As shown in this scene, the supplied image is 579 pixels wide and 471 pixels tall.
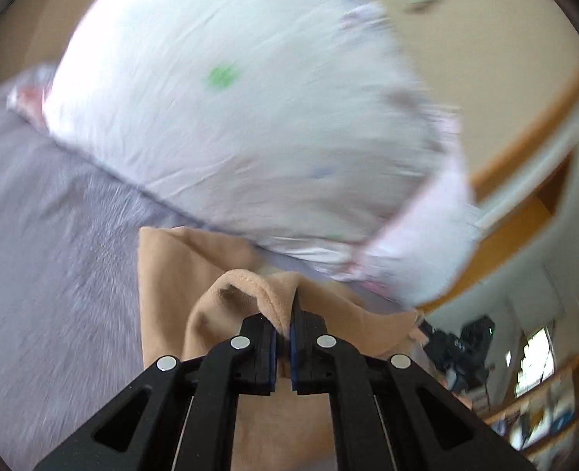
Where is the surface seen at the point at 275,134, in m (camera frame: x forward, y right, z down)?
(0.229, -0.014, -0.102)

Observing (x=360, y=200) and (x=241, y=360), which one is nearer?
(x=241, y=360)

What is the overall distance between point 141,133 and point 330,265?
1.139 ft

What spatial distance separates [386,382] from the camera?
0.197ft

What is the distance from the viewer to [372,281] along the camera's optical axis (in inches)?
22.14

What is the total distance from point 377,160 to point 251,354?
0.31 meters

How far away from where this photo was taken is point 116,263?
150mm

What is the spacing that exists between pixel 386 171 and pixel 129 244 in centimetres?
34.1

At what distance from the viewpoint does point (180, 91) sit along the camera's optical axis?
17.3cm

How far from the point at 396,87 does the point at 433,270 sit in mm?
480

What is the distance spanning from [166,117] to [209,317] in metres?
0.18

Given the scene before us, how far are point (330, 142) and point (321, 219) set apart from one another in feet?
0.38

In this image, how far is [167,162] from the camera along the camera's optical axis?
0.21 m

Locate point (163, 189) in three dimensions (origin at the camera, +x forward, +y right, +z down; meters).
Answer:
(0.229, -0.134, -0.050)

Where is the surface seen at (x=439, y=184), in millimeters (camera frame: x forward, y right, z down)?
(431, 316, -108)

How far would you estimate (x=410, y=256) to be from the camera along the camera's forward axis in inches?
19.57

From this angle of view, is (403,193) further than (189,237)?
Yes

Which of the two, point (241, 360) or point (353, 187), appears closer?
point (241, 360)

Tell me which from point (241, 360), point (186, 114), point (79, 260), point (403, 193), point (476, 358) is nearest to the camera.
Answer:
point (241, 360)

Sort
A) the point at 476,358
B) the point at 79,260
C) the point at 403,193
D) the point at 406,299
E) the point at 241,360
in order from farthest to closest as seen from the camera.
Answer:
the point at 406,299, the point at 403,193, the point at 476,358, the point at 79,260, the point at 241,360

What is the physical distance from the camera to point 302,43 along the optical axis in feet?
0.63

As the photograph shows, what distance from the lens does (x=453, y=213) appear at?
0.46 m

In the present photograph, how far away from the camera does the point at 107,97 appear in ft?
0.51
